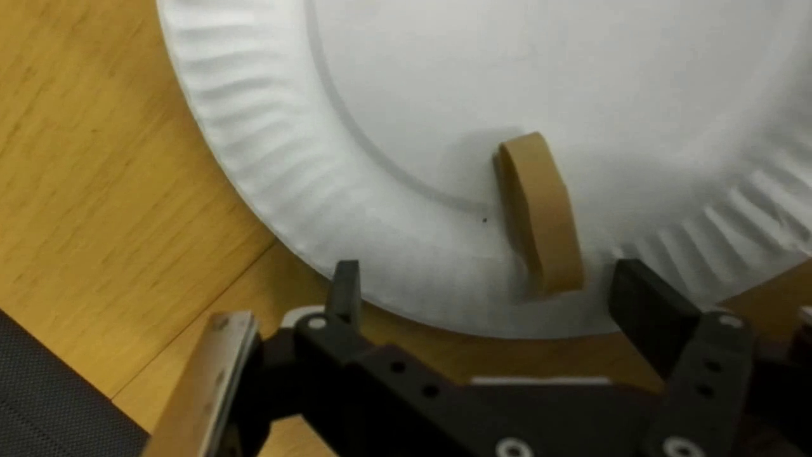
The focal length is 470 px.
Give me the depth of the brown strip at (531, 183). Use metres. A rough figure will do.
About 0.15 m.

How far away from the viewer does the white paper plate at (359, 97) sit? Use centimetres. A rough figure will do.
About 16 cm.

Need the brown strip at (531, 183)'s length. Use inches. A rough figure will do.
About 2 in.

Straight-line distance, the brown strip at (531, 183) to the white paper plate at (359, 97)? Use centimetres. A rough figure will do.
About 7 cm.

